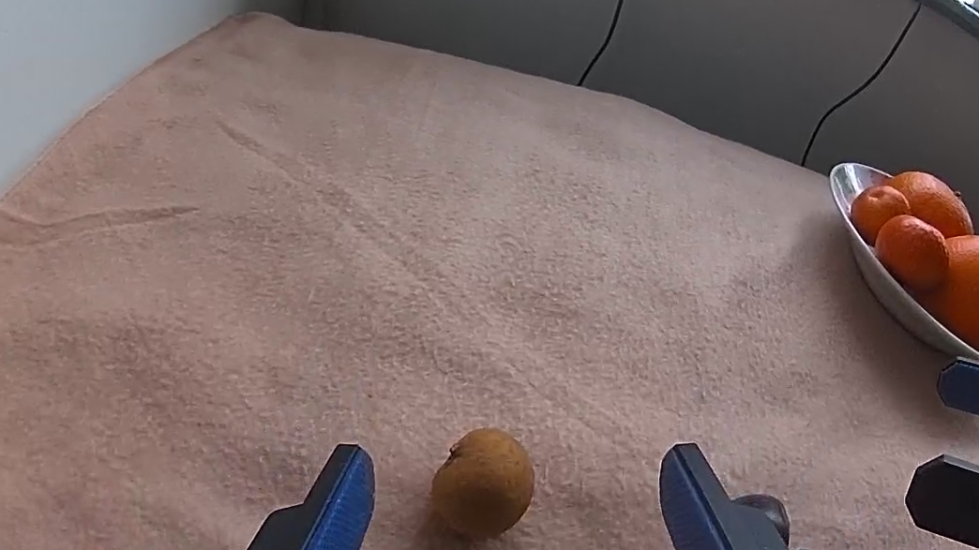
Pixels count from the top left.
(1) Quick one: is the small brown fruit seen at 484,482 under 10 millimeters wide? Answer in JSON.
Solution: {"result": false}
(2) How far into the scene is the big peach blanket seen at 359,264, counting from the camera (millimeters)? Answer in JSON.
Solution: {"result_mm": 202}
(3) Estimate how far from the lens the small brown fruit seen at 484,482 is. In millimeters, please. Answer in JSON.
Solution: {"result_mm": 133}
